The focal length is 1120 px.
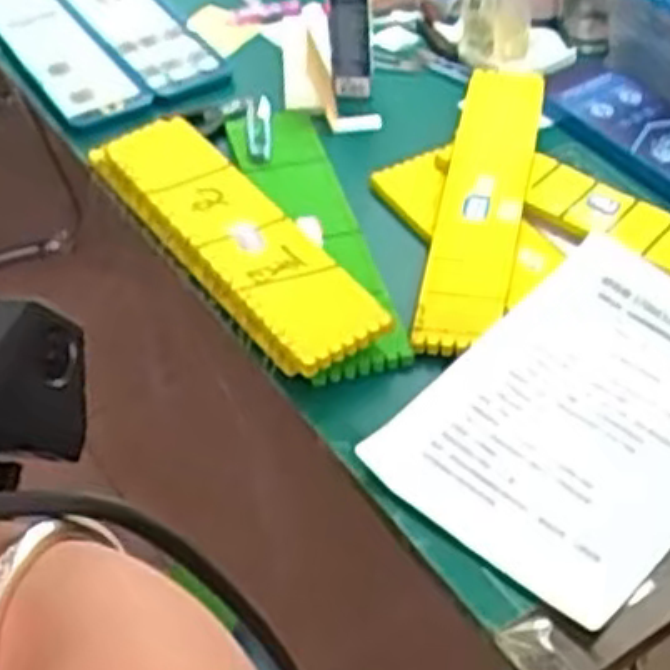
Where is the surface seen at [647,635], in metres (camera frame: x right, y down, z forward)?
(0.201, 0.193, 0.705)

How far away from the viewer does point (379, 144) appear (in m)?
1.083

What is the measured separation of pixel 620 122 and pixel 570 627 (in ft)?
1.834

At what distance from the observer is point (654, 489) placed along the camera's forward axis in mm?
787

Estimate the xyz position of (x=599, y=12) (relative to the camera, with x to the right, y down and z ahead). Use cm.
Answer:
(29.4, -35.9, 123.6)

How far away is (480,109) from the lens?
1090 mm

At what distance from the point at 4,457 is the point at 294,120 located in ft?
2.947

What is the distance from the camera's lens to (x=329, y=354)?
837 mm

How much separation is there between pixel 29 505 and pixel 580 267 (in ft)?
2.530

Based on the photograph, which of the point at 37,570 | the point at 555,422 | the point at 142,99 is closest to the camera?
the point at 37,570

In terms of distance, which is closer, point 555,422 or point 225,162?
point 555,422

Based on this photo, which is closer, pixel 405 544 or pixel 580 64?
pixel 405 544

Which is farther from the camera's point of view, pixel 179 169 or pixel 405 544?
pixel 179 169

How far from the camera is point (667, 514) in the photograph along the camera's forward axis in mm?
772

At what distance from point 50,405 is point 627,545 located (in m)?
0.593

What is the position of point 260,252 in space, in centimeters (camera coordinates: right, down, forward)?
(-6.0, -6.7, 92.2)

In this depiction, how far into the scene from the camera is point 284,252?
919 mm

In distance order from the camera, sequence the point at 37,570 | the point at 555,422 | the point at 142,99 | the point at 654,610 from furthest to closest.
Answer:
the point at 142,99
the point at 555,422
the point at 654,610
the point at 37,570

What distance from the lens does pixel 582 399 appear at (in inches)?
32.91

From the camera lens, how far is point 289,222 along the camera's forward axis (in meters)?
0.961

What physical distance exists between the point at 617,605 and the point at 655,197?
16.51 inches

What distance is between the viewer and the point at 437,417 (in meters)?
0.821

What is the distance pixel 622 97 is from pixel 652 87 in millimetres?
37
